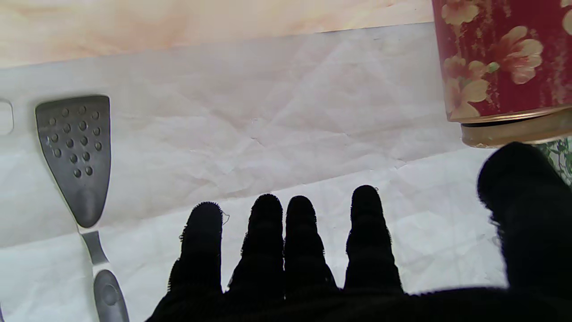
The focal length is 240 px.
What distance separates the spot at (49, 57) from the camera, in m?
0.265 m.

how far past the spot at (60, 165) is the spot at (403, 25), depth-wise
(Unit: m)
0.097 m.

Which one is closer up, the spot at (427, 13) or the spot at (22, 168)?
The spot at (22, 168).

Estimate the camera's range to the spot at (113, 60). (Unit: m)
0.289 m.

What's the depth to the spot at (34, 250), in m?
0.275 m.

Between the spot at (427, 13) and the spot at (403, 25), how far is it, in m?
0.036 m.

